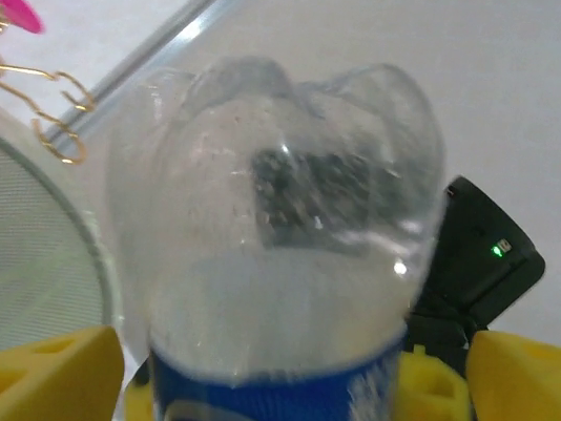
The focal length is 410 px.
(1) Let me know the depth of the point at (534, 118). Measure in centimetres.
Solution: roughly 61.6cm
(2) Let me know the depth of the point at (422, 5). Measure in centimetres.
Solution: roughly 64.1cm
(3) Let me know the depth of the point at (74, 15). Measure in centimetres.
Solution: roughly 57.5cm
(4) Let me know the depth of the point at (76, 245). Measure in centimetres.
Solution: roughly 38.0cm
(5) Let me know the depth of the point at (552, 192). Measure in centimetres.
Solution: roughly 61.8cm
